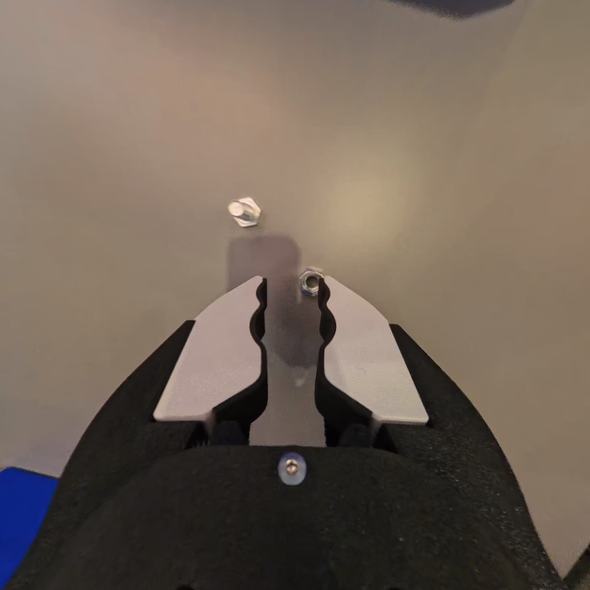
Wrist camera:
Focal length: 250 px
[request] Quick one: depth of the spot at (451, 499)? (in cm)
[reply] about 4.6 centimeters
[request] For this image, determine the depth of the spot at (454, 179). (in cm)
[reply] about 14.9 centimeters
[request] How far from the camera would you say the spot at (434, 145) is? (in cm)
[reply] about 14.5 centimeters
